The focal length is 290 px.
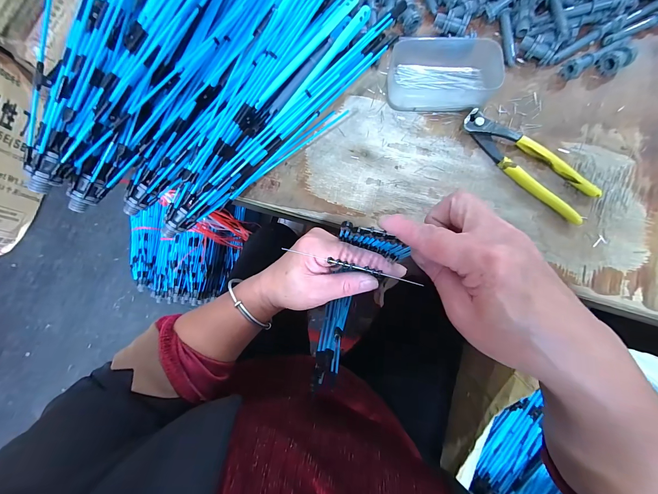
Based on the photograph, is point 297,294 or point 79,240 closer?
point 297,294

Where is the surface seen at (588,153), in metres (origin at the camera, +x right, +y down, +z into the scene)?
(0.300, -0.108, 0.334)

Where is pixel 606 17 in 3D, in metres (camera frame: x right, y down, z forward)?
(0.333, -0.275, 0.347)

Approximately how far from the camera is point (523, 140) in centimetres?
32.0

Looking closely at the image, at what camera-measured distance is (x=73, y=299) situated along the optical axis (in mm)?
1118

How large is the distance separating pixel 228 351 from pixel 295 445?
0.400 ft

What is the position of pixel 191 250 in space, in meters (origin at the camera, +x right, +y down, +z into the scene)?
(-0.324, 0.008, 0.681)

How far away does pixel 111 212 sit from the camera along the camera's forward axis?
116.7 centimetres

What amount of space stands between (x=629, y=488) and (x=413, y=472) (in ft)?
0.404

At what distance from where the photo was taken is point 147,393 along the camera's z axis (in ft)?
0.823

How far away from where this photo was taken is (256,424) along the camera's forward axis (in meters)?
0.204

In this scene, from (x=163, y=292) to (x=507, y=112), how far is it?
0.856 meters

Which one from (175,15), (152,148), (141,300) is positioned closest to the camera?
(175,15)

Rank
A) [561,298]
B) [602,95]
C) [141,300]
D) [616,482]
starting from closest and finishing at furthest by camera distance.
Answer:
[561,298]
[616,482]
[602,95]
[141,300]

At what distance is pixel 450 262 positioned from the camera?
0.163 m

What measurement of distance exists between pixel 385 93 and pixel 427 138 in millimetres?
74

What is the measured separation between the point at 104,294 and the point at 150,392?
1.122 m

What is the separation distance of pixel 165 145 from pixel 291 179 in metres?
0.131

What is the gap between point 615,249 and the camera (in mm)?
314

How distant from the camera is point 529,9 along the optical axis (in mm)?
345

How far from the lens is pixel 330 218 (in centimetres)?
32.1

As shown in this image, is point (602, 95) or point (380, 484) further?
point (602, 95)

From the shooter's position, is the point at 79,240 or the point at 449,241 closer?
the point at 449,241
